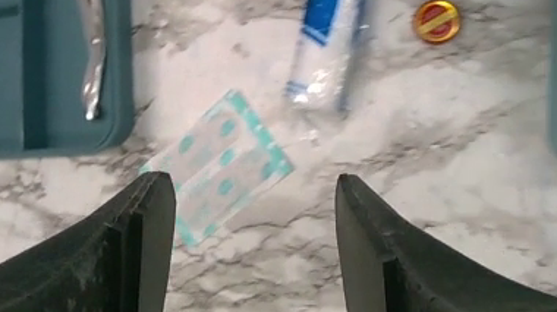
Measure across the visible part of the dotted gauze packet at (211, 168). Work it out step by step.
Actual size: about 6.2 cm
Edges: (185, 134), (242, 207)
Size in the image = sqrt((242 - 185)^2 + (207 - 134)^2) = 93 px
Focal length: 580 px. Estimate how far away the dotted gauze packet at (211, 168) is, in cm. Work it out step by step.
Depth = focal length * actual size / size in the image = 580 * 6.2 / 93 = 38.7 cm
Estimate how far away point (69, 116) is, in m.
0.409
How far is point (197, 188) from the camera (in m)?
0.378
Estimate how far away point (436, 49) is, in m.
0.337
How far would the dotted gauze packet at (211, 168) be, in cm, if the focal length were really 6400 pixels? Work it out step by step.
Depth = focal length * actual size / size in the image = 6400 * 6.2 / 93 = 426.7 cm
